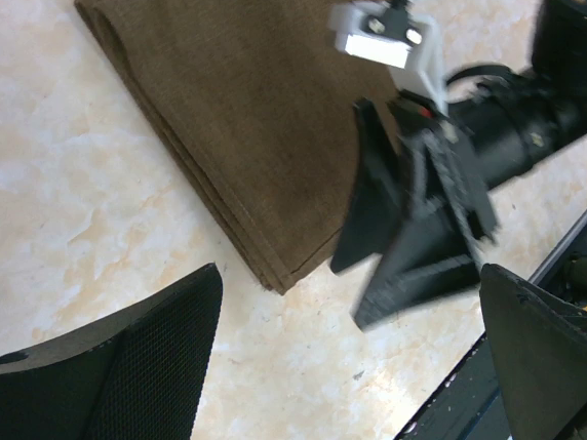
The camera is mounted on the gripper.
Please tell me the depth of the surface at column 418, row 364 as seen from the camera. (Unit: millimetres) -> 419mm
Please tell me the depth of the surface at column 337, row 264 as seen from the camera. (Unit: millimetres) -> 322mm
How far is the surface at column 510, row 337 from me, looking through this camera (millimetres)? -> 113mm
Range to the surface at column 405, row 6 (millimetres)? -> 214mm
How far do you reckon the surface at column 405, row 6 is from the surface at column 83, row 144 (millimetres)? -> 216mm
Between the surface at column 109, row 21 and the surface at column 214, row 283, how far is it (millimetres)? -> 219mm
